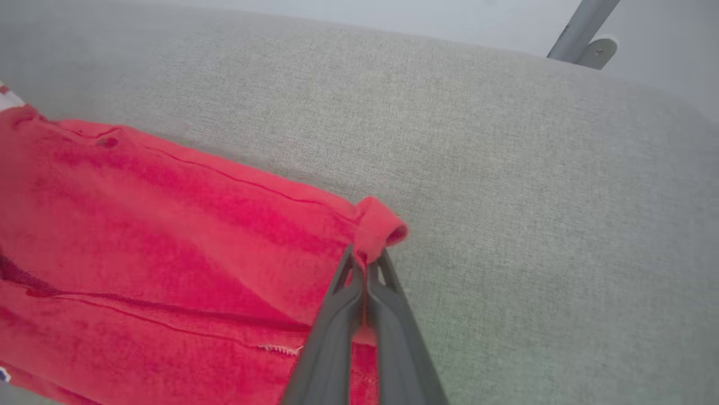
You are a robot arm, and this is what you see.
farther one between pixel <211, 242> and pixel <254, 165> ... pixel <254, 165>
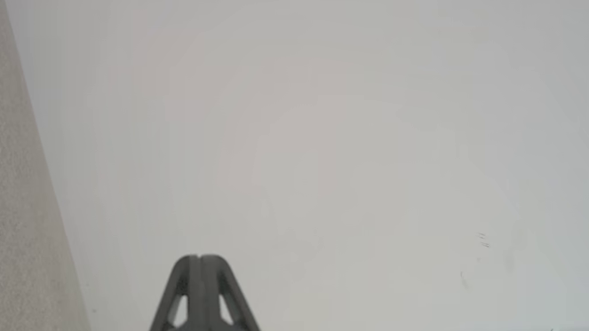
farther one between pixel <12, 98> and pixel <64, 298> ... pixel <64, 298>
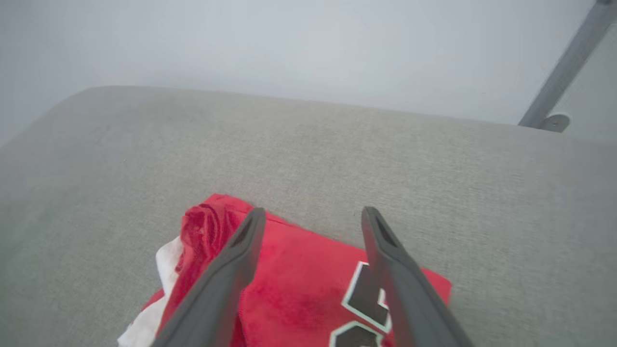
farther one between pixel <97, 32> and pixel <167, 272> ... pixel <97, 32>
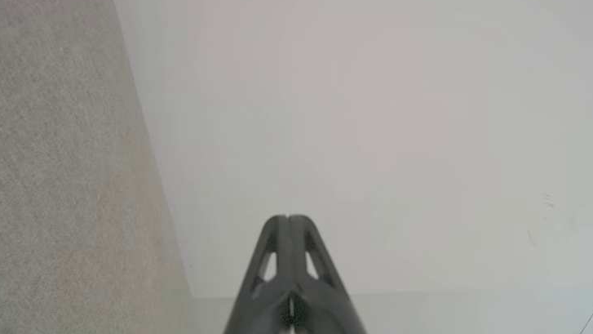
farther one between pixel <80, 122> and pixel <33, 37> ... pixel <80, 122>
